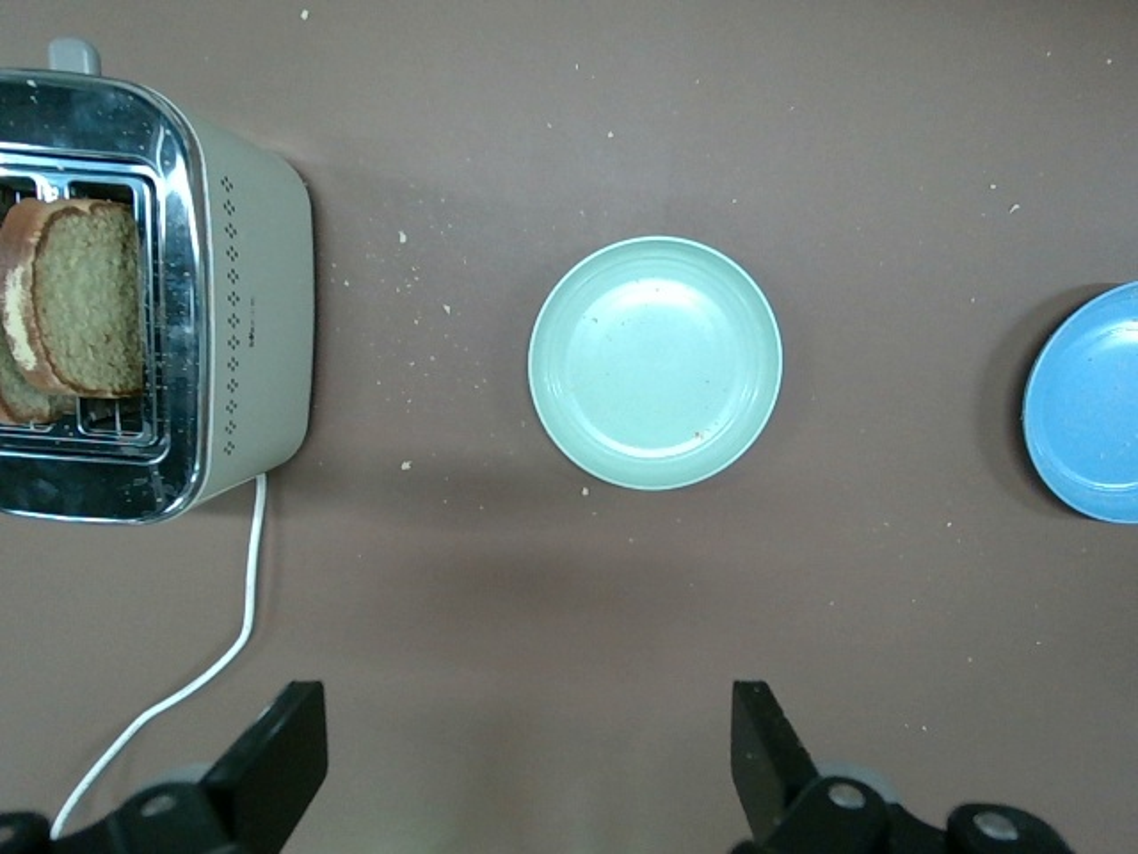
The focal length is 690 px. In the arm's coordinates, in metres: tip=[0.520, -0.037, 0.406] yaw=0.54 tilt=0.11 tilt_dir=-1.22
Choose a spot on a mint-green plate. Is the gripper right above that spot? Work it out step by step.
Mint-green plate: pixel (653, 346)
Where the gripper would land: (572, 412)
Error right in the image ≈ 0.066 m
Error up in the image ≈ 0.052 m
Image right, in the arm's axes = (cos(yaw), sin(yaw)) = (cos(0.54), sin(0.54)) = (0.858, 0.514)
Image up, in the arm's axes = (-sin(yaw), cos(yaw)) = (-0.514, 0.858)
Move = error right · image right + error up · image up = 0.066 · (0.858, 0.514) + 0.052 · (-0.514, 0.858) = (0.030, 0.079) m
New position = tip + move = (0.520, -0.037) + (0.030, 0.079) = (0.550, 0.042) m
Distance to move = √(0.030² + 0.079²) = 0.085 m
Lined up (within 0.02 m)? 0.085 ≥ 0.02, so no
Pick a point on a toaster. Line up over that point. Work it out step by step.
Toaster: pixel (223, 212)
Where the gripper would land: (572, 412)
Error right in the image ≈ -0.197 m
Error up in the image ≈ 0.145 m
Image right, in the arm's axes = (cos(yaw), sin(yaw)) = (cos(0.54), sin(0.54)) = (0.858, 0.514)
Image up, in the arm's axes = (-sin(yaw), cos(yaw)) = (-0.514, 0.858)
Move = error right · image right + error up · image up = -0.197 · (0.858, 0.514) + 0.145 · (-0.514, 0.858) = (-0.244, 0.023) m
New position = tip + move = (0.520, -0.037) + (-0.244, 0.023) = (0.276, -0.014) m
Distance to move = √((-0.244)² + 0.023²) = 0.245 m
Lined up before the move (within 0.02 m)? 0.245 ≥ 0.02, so no
